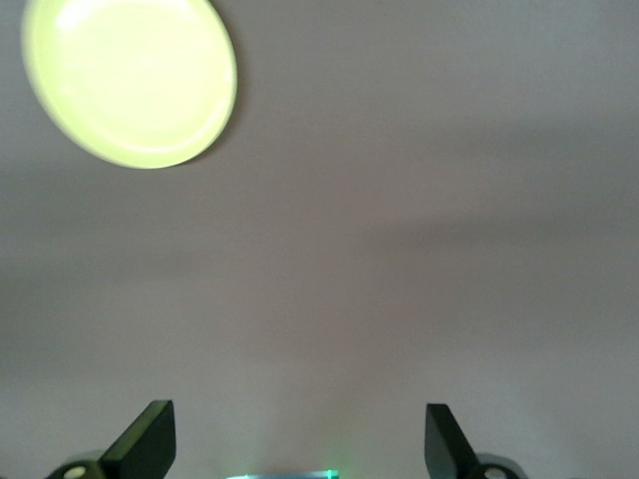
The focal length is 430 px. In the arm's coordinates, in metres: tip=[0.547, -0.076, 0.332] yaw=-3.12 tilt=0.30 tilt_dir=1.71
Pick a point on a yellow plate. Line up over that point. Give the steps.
Yellow plate: pixel (132, 70)
Where the gripper would land: (308, 192)
Gap right in the image ~ -0.163 m
Gap up in the image ~ 0.128 m
Image right, in the arm's axes = (cos(yaw), sin(yaw)) = (cos(-3.12), sin(-3.12)) = (-1.000, -0.022)
Image up, in the arm's axes = (-sin(yaw), cos(yaw)) = (0.022, -1.000)
Move = gap right * image right + gap up * image up = -0.163 * (-1.000, -0.022) + 0.128 * (0.022, -1.000) = (0.166, -0.124) m
Target = tip + move = (0.547, -0.076) + (0.166, -0.124) = (0.713, -0.200) m
Distance to move = sqrt(0.166**2 + (-0.124)**2) = 0.207 m
Lined up to begin with (within 0.02 m)? 0.207 >= 0.02, so no
